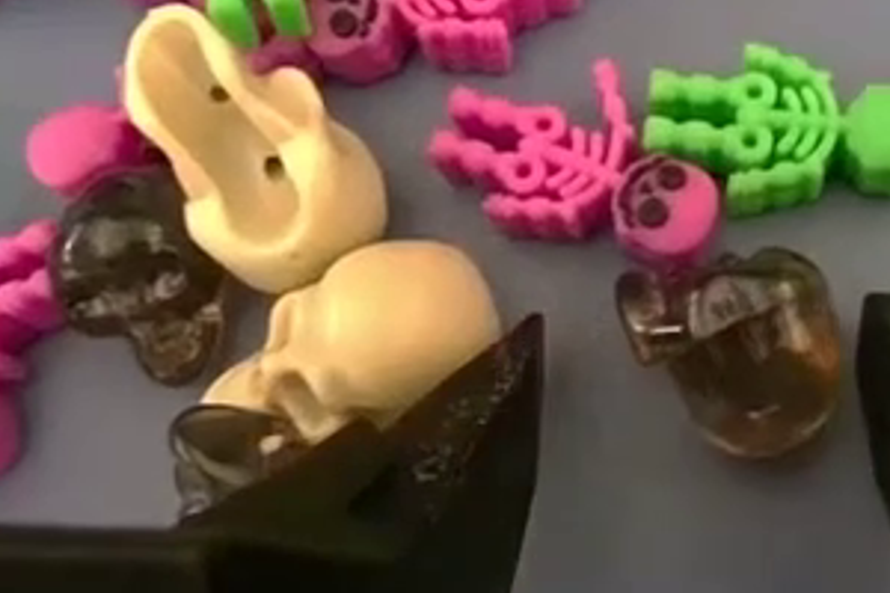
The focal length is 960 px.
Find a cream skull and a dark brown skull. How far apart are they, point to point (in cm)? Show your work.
Cream skull: pixel (363, 339), depth ≈ 9.6 cm
Dark brown skull: pixel (731, 348), depth ≈ 9.9 cm
Gap across the image ≈ 3.7 cm
Depth gap = 9.9 − 9.6 = 0.3 cm
Straight-line distance = √(gap across the image² + depth gap²) = √(3.7² + 0.3²) = 3.7 cm
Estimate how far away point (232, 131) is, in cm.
10.6
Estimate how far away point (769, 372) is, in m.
0.10
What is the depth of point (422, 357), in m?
0.10
